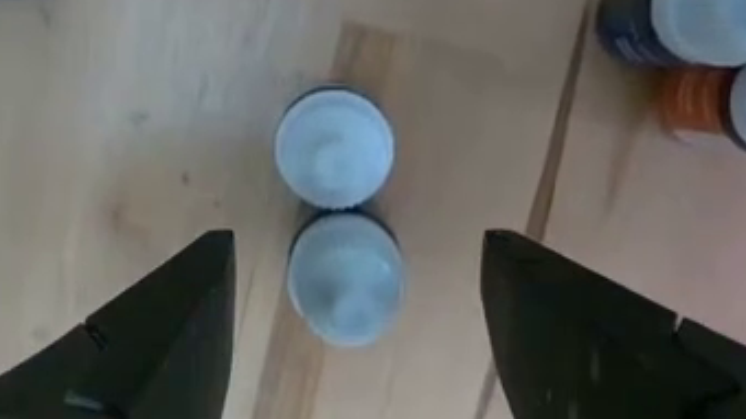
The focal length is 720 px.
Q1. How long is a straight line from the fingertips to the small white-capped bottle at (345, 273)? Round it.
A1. 1 centimetre

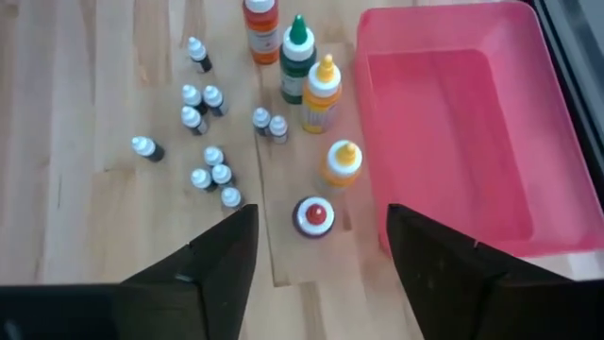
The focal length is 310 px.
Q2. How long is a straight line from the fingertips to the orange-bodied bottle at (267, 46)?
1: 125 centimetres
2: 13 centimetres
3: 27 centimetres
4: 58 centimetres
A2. 3: 27 centimetres

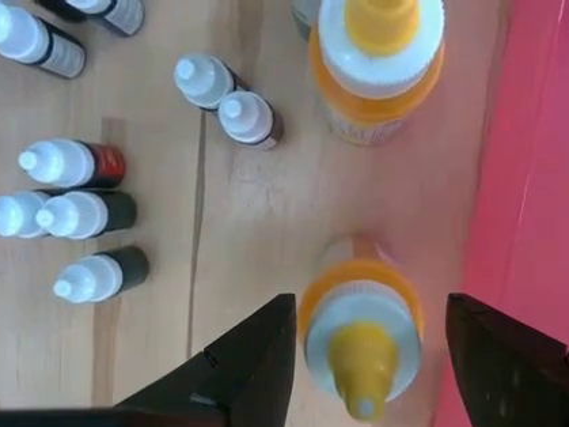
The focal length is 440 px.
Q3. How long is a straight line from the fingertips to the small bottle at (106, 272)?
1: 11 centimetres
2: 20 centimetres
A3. 1: 11 centimetres

